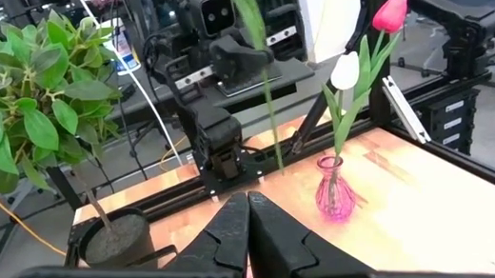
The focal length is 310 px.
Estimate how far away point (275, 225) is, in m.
0.079
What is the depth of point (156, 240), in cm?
60.9
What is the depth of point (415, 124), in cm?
61.1
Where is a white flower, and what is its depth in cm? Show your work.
Pixel: (346, 71)
Edges: (345, 54), (345, 89)
Size in pixels = 89 - 54 = 35 px
Actual size ≈ 4.5 cm
Depth = focal length * actual size / size in pixels = 310 * 4.5 / 35 = 39.9 cm
